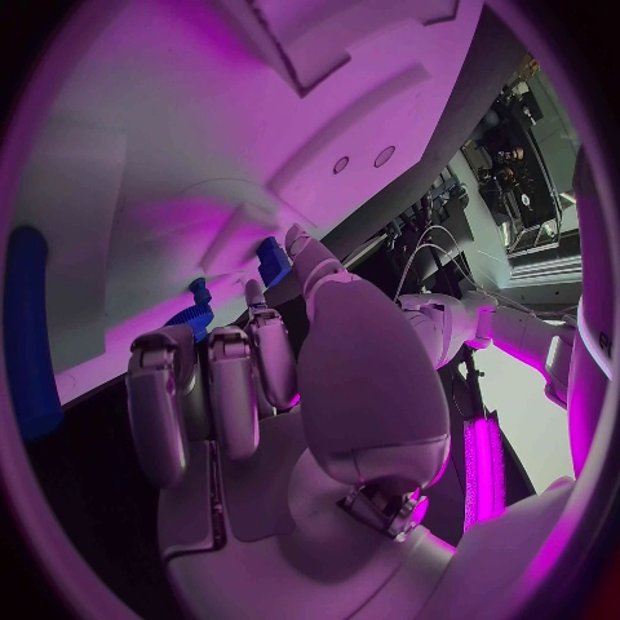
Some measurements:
> How far away from the viewer does the spot at pixel (328, 193) sit (mm)?
123
> please estimate depth for the spot at pixel (446, 216)
[mm]
1013
> How far from the camera would you say the spot at pixel (151, 252) is (mm)?
66
